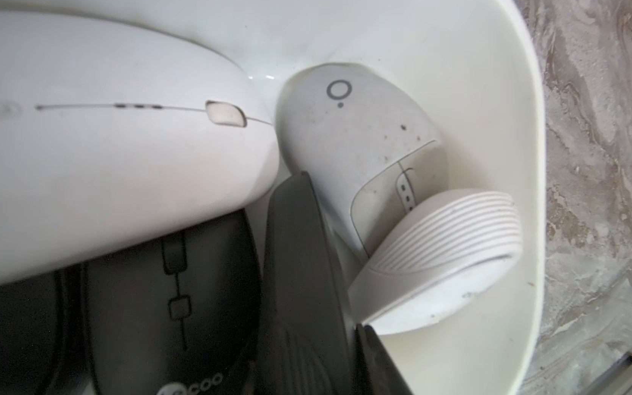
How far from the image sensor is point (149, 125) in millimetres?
66

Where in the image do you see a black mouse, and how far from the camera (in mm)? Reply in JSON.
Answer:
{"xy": [175, 313], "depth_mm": 86}

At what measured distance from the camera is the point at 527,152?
0.346 ft

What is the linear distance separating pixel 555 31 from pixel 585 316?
0.957 feet

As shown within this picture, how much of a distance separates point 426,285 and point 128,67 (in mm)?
109

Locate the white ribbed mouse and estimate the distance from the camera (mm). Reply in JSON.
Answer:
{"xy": [439, 251], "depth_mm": 89}

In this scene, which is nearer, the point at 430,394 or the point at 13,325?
the point at 13,325

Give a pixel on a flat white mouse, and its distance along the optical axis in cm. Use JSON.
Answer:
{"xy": [112, 136], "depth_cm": 6.2}

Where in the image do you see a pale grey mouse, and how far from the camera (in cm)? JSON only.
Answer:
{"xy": [348, 128], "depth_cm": 10.4}

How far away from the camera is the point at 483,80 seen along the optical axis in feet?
0.33

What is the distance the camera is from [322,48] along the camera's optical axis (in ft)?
0.31

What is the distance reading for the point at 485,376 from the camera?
0.12 meters

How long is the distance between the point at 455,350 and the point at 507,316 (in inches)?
1.21

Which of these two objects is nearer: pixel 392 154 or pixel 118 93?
pixel 118 93

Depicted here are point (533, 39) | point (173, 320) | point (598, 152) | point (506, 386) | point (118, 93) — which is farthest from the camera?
point (598, 152)

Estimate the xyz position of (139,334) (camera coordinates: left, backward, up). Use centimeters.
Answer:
(5.7, -8.2, -4.1)

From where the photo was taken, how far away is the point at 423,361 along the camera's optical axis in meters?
0.14

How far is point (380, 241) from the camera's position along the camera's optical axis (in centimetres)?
10.5

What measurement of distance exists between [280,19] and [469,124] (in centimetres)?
9.0

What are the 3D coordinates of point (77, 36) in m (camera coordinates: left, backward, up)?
(0.060, -0.063, 0.038)

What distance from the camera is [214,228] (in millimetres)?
94
